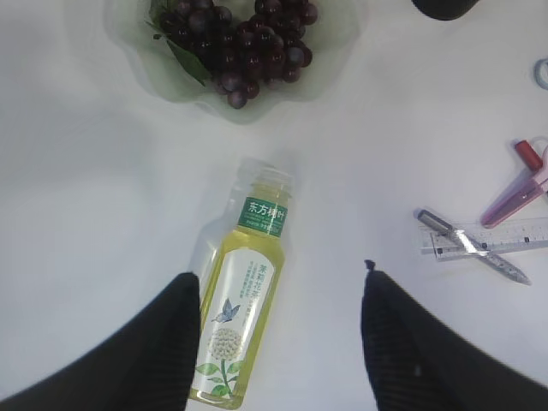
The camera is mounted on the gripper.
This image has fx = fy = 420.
Operator: Need to move the gripper away from the bottle at (241,288) — which way sideways should it go?
Robot: right
Operator: Imagine someone sliding the bottle at (241,288) over to the scissors at (533,187). Right or left, in the image?
Robot: right
Operator: On the screen, to get to the bottle at (241,288), which vertical direction does the scissors at (533,187) need to take?
Robot: down
